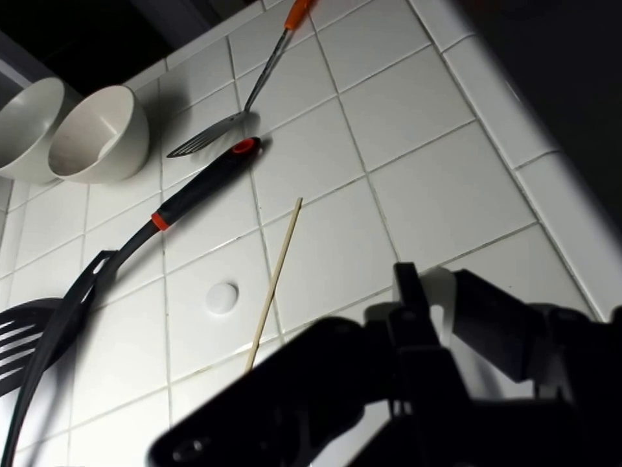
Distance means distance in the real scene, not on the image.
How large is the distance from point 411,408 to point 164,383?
38.2 centimetres

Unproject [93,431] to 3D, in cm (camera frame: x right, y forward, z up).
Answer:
(-19.0, 43.7, -17.4)

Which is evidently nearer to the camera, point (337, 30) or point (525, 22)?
point (337, 30)

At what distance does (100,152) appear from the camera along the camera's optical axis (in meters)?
0.615

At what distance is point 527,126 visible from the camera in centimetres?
36.0

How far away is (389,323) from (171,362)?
35.6 centimetres

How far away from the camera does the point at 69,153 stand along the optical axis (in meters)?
0.598

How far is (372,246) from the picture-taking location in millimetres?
382

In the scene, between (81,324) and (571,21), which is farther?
(571,21)

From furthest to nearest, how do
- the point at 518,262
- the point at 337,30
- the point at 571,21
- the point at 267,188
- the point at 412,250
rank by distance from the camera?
1. the point at 571,21
2. the point at 337,30
3. the point at 267,188
4. the point at 412,250
5. the point at 518,262

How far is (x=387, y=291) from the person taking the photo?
357mm

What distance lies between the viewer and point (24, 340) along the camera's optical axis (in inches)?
19.69

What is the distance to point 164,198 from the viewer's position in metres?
0.543

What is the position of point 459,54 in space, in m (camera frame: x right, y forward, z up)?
(0.136, 0.429, 0.165)

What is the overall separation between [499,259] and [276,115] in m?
0.293

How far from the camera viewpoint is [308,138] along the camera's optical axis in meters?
0.477

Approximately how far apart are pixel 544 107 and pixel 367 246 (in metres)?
1.266

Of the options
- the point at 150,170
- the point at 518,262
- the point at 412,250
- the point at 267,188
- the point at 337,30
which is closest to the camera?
the point at 518,262

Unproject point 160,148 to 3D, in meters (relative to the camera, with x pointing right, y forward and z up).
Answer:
(-0.181, 0.594, 0.102)

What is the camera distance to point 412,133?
414 millimetres

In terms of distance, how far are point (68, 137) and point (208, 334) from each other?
13.29 inches

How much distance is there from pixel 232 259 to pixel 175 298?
6.8 cm

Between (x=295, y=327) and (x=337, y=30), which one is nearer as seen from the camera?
(x=295, y=327)
